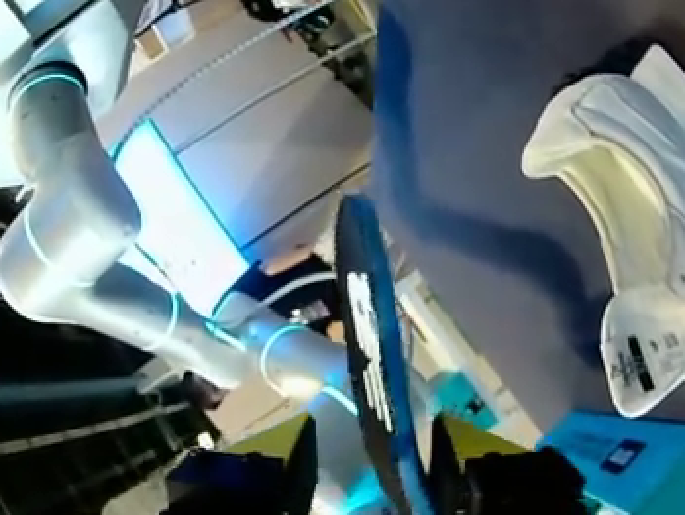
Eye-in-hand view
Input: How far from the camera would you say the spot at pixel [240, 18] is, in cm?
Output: Roughly 248.5 cm.
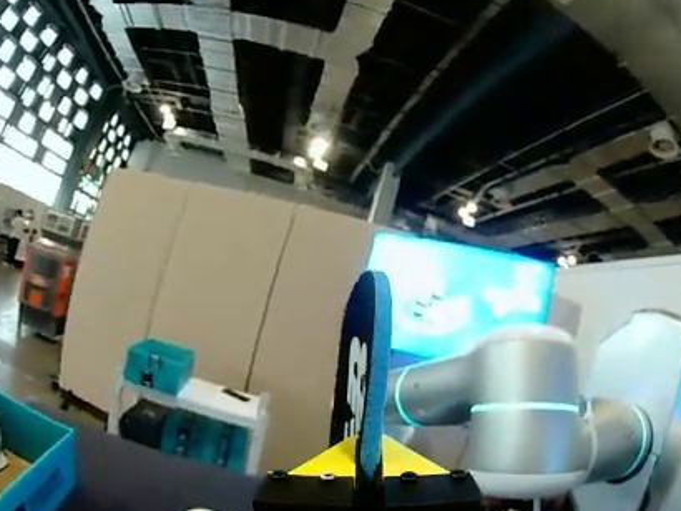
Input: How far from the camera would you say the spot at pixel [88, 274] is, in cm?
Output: Roughly 211.7 cm.
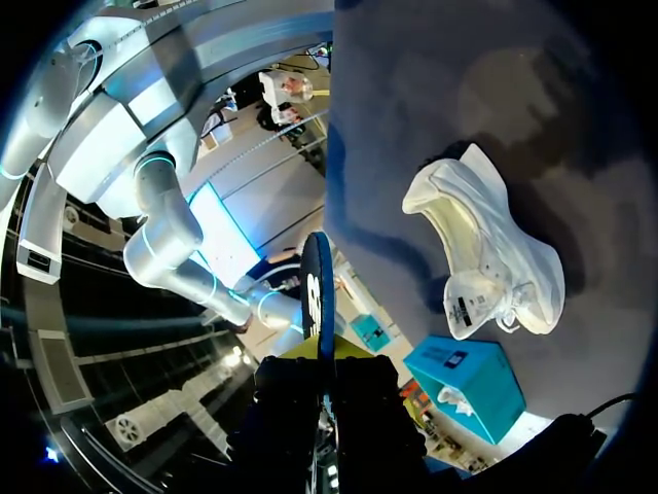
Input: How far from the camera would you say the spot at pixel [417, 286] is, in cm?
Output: Roughly 57.3 cm.
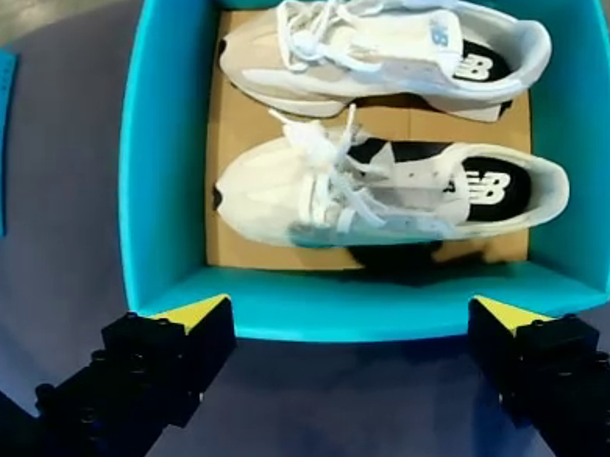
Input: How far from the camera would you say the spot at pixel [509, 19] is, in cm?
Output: Roughly 19.0 cm.
